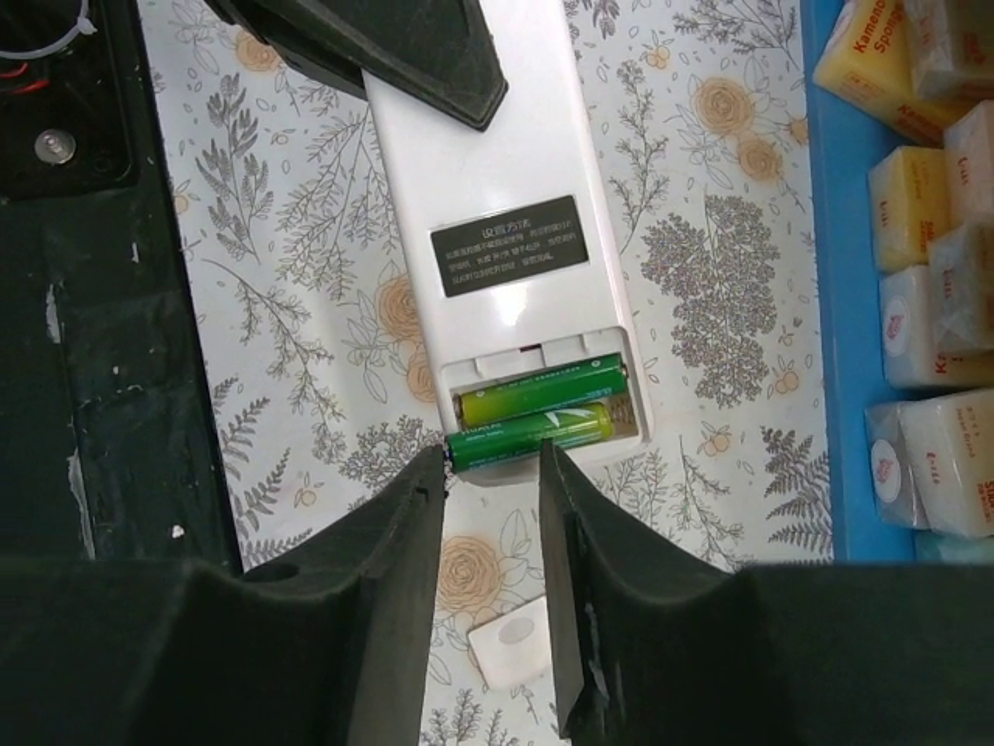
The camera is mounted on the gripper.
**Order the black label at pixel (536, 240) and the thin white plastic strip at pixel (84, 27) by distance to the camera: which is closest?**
black label

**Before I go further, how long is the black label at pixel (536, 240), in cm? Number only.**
3.7

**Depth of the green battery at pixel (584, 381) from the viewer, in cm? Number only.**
15.4

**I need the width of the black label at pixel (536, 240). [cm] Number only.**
1.7

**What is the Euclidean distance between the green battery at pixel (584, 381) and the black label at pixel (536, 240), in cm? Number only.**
3.7

